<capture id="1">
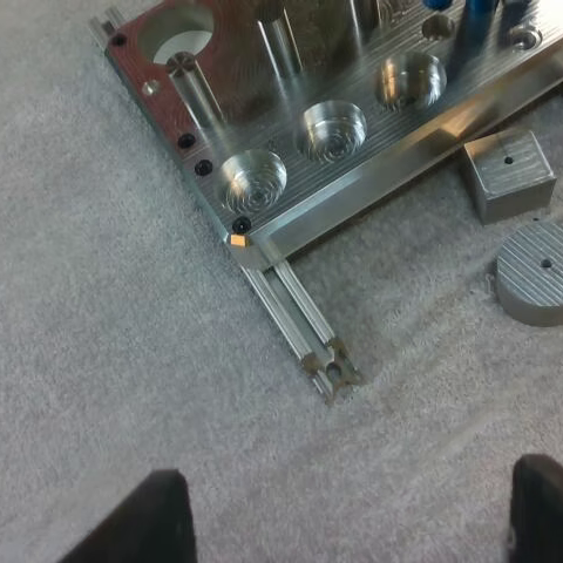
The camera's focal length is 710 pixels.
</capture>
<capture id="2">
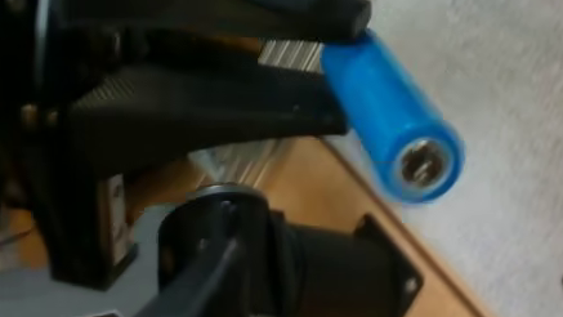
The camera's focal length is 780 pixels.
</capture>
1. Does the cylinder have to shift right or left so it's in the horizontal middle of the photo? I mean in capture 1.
right
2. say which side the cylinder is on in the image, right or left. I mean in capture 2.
right
